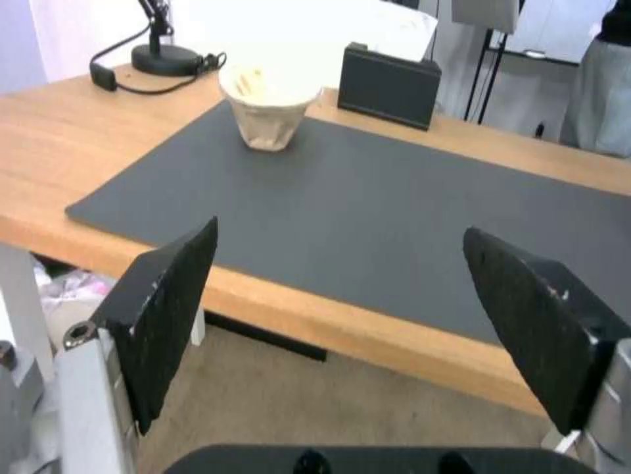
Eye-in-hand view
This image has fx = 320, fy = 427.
> From where the camera sits, does the bowl located at 268,108 lie nearer than the surface at 163,125?
yes
> From where the camera sits, does the surface at 211,150 lie nearer than the surface at 505,375?
no
> From where the camera sits, does the surface at 260,217 lie nearer than the surface at 27,401?
no
> From where the camera sits, does the surface at 240,200 lie nearer than the surface at 495,148?
yes
> Not the pixel distance, the real one: how far is the surface at 260,217 from the bowl located at 268,108? Use centimeters. Number only.
11.0
> how far between the surface at 505,375 and the surface at 240,200
Use centimeters. Number only.
27.3
